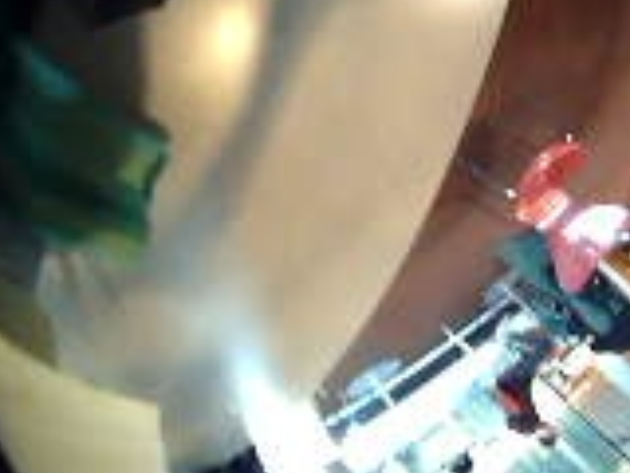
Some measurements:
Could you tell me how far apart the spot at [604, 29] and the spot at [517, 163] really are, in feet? approximately 3.3 feet
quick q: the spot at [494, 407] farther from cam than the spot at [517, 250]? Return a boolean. true
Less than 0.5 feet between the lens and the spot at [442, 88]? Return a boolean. true
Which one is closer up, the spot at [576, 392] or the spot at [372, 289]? the spot at [372, 289]
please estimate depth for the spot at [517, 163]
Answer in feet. approximately 4.6 feet
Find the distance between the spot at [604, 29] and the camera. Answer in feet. approximately 2.7 feet
